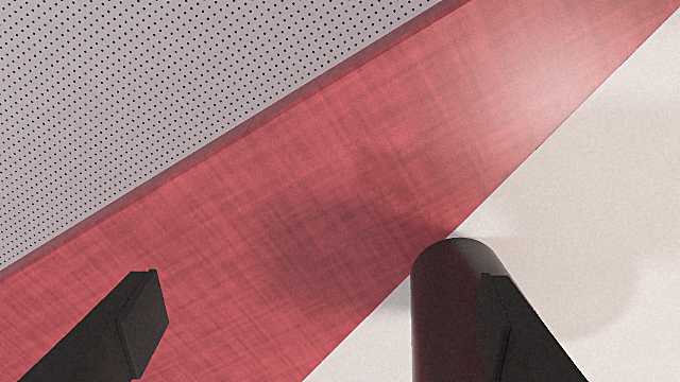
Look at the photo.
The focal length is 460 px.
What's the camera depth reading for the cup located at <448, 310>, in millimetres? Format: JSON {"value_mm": 179}
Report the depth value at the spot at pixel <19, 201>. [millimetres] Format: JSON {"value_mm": 954}
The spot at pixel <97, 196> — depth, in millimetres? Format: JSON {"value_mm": 944}
